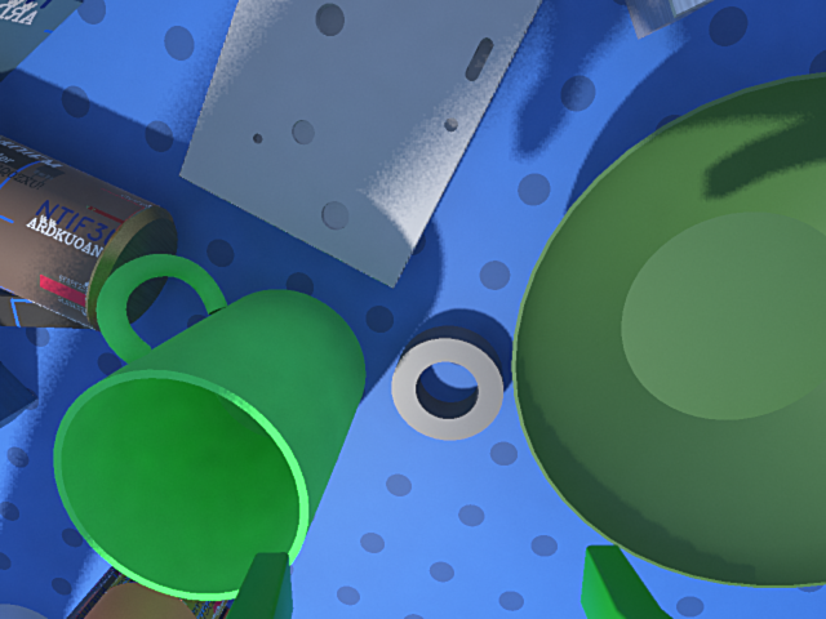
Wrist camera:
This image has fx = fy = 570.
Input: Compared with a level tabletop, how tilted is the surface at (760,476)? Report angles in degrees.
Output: About 40 degrees
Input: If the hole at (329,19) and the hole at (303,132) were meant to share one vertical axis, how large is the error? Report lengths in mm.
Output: About 48 mm
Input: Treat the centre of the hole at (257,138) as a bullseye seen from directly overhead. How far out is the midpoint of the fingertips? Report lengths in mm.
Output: About 140 mm
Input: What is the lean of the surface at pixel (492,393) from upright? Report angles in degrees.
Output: About 90 degrees
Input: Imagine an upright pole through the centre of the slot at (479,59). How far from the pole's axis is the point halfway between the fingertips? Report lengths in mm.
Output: About 133 mm
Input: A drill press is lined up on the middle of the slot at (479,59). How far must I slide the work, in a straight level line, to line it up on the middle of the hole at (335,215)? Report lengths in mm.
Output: About 92 mm
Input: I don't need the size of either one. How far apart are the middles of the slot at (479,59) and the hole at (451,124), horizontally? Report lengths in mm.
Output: About 28 mm
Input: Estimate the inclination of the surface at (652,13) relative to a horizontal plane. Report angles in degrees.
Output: About 90 degrees
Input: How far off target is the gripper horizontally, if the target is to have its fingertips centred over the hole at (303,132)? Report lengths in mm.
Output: About 128 mm
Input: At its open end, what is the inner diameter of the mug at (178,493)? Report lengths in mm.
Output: About 92 mm
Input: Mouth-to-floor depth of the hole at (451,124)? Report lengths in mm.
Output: About 3 mm
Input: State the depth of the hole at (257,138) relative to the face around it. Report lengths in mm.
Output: About 4 mm
